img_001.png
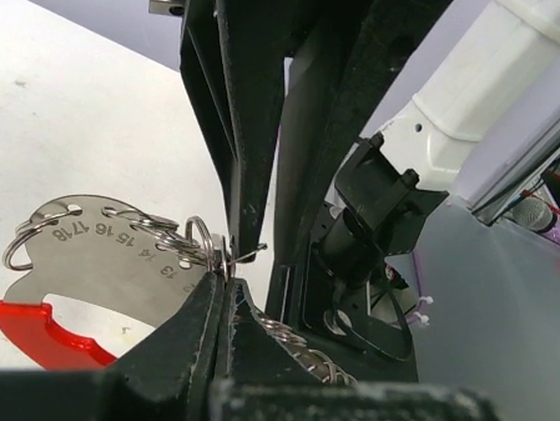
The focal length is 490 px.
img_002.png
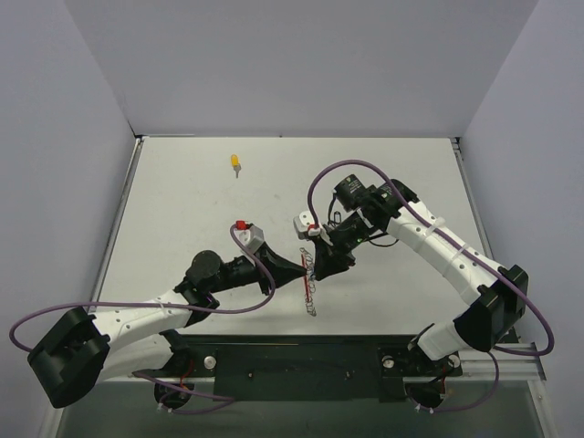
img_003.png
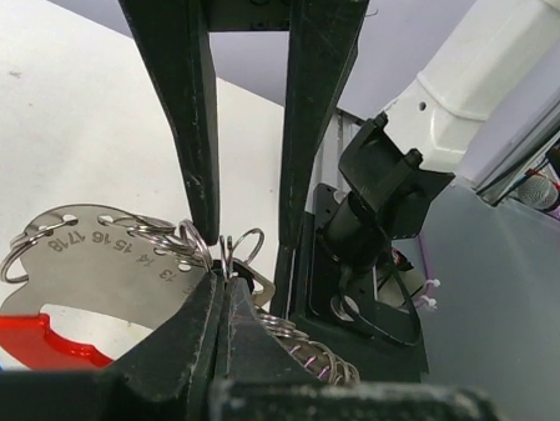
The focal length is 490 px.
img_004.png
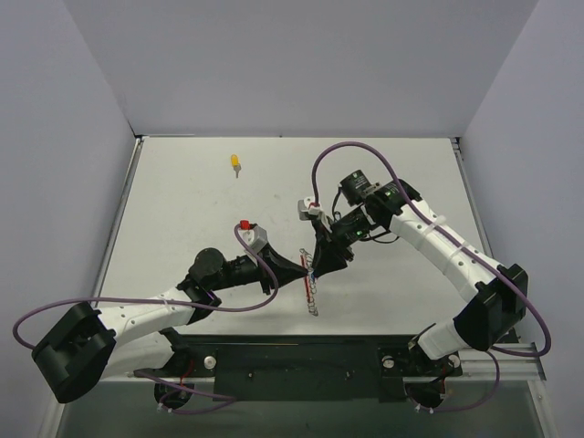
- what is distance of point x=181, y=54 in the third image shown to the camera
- 123 mm
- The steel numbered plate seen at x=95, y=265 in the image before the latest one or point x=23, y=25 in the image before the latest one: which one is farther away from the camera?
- point x=23, y=25 in the image before the latest one
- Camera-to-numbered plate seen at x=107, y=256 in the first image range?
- 142 mm
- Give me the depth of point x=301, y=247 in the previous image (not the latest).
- 492 mm
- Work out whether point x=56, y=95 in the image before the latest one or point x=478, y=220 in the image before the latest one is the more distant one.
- point x=478, y=220 in the image before the latest one
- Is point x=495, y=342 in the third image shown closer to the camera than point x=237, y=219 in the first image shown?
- no
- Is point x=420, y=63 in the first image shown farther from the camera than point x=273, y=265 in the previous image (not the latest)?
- yes
